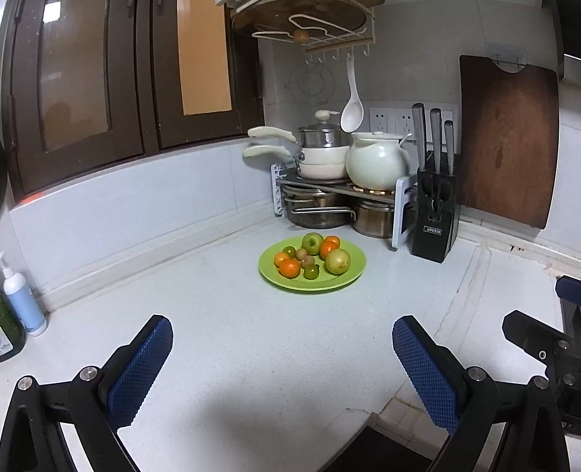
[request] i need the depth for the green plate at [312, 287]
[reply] About 457 millimeters from the camera.
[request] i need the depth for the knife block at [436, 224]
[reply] About 511 millimeters from the camera.
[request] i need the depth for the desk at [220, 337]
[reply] About 375 millimeters from the camera.
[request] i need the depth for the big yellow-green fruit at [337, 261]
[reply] About 491 millimeters from the camera.
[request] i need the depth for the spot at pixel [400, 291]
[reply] About 450 millimeters from the camera.
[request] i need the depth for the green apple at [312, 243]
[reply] About 571 millimeters from the camera.
